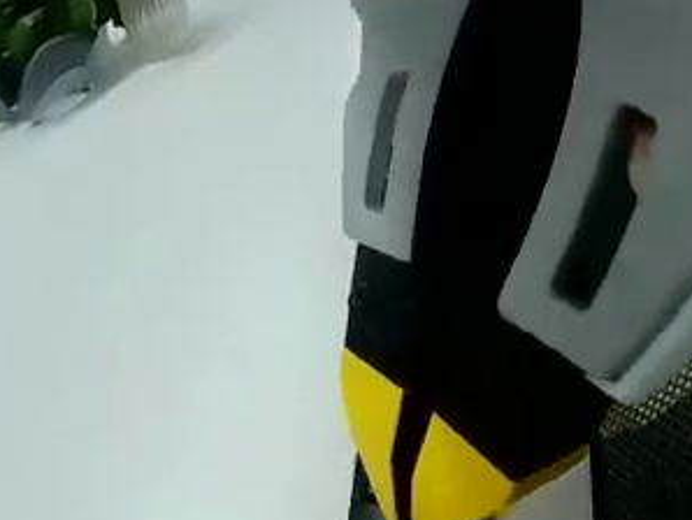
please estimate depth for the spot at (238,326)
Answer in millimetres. 195 mm
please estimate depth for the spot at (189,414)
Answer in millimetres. 166 mm
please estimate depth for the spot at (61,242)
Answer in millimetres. 266 mm
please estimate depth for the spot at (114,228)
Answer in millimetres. 265 mm
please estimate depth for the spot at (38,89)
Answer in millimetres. 436 mm
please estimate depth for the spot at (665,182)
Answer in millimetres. 51 mm
